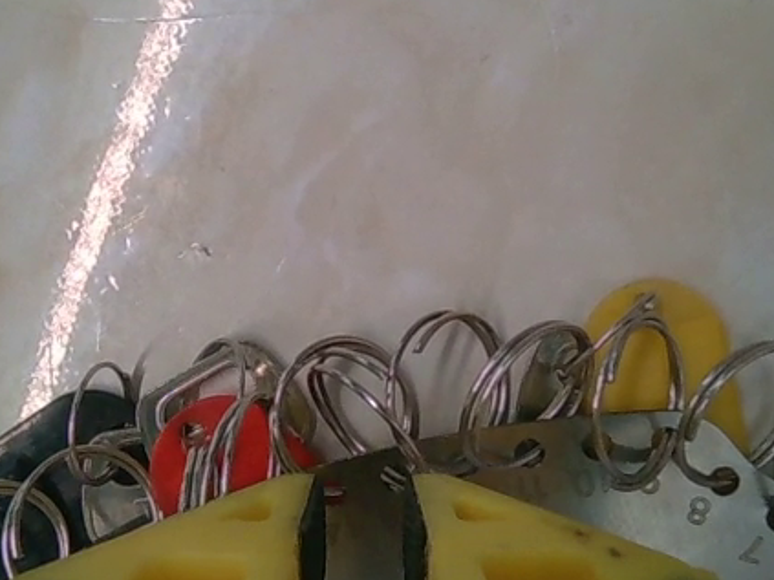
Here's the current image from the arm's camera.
- Would cropping away the left half of this picture keep the yellow tag located at (670, 315) in view?
- yes
- Does hugging the right side of the frame give more or less clearance from the yellow tag located at (670, 315) than hugging the left side?
- less
- In photo terms, if a rope tied to the red tag located at (255, 438) is pulled leftwards, does the red tag located at (255, 438) move toward the centre or away from the centre?
- away from the centre
- Is the red tag located at (255, 438)'s pixel x-coordinate less than half the image width?
- yes
